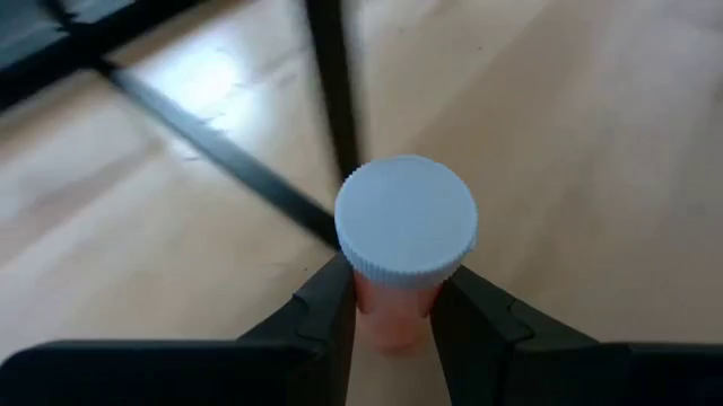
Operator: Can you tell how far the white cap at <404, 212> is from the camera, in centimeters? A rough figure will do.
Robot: About 7 cm.
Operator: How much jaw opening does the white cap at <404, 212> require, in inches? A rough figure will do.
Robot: Around 1 in, I'd say.
